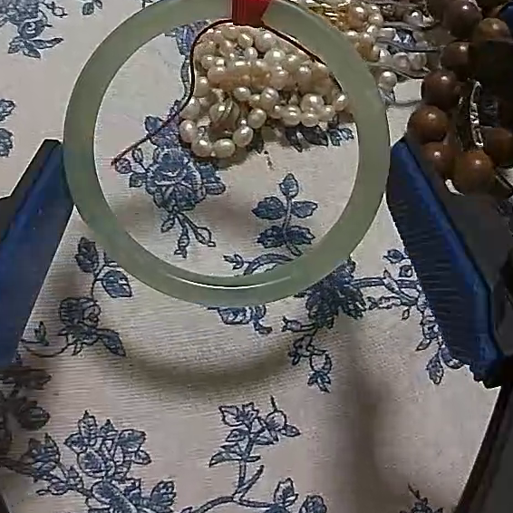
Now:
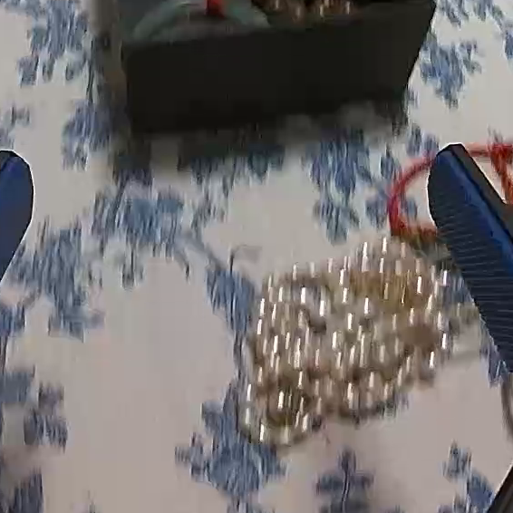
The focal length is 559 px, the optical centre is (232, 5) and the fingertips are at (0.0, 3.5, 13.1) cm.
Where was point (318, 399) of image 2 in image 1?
[259, 110]
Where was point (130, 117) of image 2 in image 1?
out of view
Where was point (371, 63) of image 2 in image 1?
out of view
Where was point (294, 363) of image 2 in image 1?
[235, 71]
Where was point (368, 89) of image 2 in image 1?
out of view
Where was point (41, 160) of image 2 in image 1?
out of view
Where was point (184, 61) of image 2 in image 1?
out of view
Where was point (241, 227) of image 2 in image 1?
out of view
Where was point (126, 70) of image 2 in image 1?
out of view
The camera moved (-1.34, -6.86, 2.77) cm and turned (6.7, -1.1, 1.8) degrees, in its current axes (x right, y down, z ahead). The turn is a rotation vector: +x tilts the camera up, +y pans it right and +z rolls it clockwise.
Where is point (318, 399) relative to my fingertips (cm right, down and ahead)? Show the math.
Same point in image 1: (259, 110)
Lens distortion: too large to triangulate
Estimated depth ≈ 13.7 cm
Right of the camera ≈ 2.6 cm
Down from the camera ≈ 12.0 cm
From the fingertips = (right, down, depth) - fingertips = (2.6, 12.0, 13.7) - (0.0, 3.5, 13.1) = (2.6, 8.5, 0.6) cm
Between the fingers? no
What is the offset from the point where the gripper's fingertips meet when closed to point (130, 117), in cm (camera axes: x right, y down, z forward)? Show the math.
Same point in image 1: out of view, so can't triangulate
Estimated depth ≈ 21.6 cm
Right of the camera ≈ -4.0 cm
Down from the camera ≈ 4.5 cm
From the fingertips = (right, down, depth) - fingertips = (-4.0, 4.5, 21.6) - (0.0, 3.5, 13.1) = (-4.0, 1.0, 8.5) cm
Between the fingers? no
